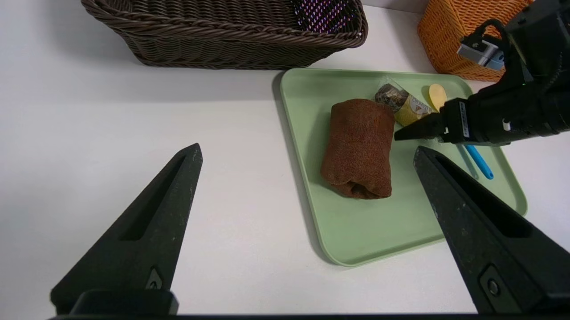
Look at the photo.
Length of the dark brown terry towel? In cm, please. 12 centimetres.
is the dark brown terry towel thinner than 18 centimetres across Yes.
distance from camera to the dark brown terry towel? In cm, please. 32 centimetres.
